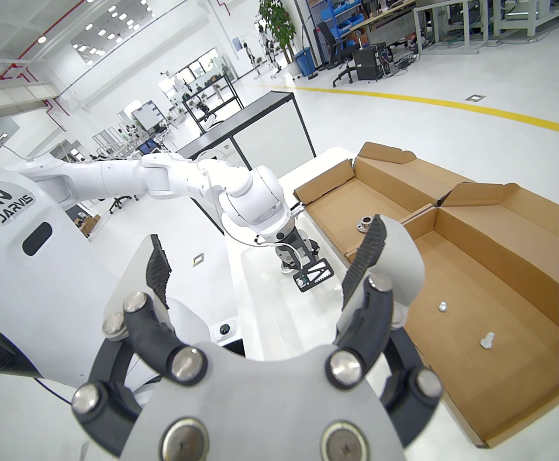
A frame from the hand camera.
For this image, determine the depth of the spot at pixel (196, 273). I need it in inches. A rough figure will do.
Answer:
68
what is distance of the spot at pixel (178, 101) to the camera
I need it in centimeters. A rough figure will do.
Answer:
513
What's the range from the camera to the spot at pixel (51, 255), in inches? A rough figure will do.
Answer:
13
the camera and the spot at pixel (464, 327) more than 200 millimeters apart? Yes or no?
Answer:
yes
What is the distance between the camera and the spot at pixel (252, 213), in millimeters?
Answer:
357
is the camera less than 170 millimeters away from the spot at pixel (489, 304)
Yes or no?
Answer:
no
